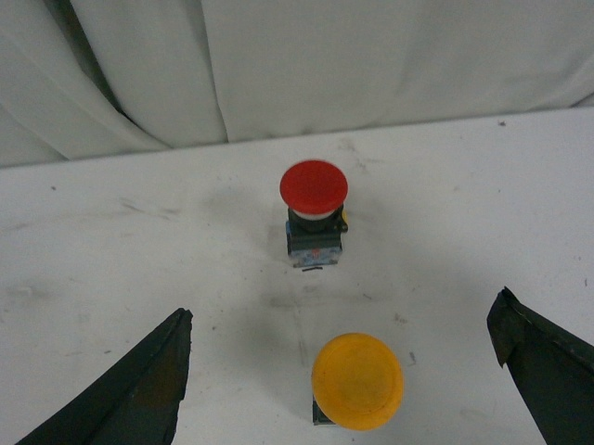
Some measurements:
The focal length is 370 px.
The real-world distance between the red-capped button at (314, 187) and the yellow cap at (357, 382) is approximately 10.3 cm.
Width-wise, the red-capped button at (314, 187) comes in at 3.7 cm.
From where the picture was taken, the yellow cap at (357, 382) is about 15.1 cm away.
